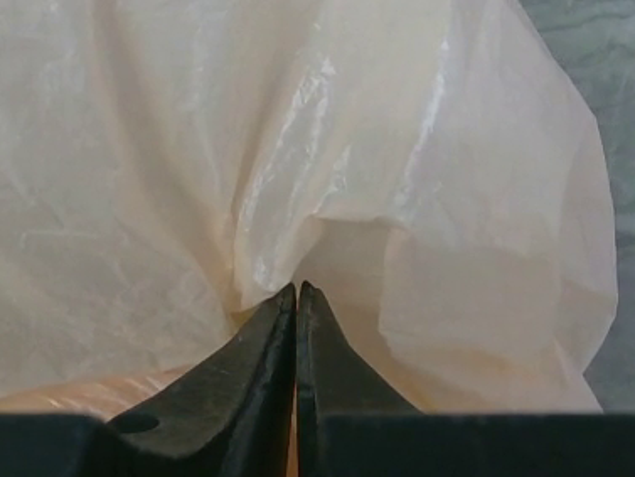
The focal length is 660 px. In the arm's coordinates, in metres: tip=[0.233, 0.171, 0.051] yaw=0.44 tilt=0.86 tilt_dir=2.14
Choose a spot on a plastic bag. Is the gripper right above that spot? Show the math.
Plastic bag: at (110, 81)
Going straight down, the gripper lands at: (326, 282)
Gap right in the picture ≈ -0.066 m
Gap up in the picture ≈ 0.060 m
Picture right, in the arm's axes = (cos(yaw), sin(yaw)) = (cos(0.44), sin(0.44)) = (0.905, 0.426)
Picture up, in the arm's axes = (-sin(yaw), cos(yaw)) = (-0.426, 0.905)
Move = gap right * picture right + gap up * picture up = -0.066 * (0.905, 0.426) + 0.060 * (-0.426, 0.905) = (-0.085, 0.026) m
New position = tip + move = (0.233, 0.171) + (-0.085, 0.026) = (0.148, 0.197) m
Distance to move = sqrt((-0.085)^2 + 0.026^2) = 0.089 m
Lined up (within 0.02 m)? 0.089 >= 0.02, so no
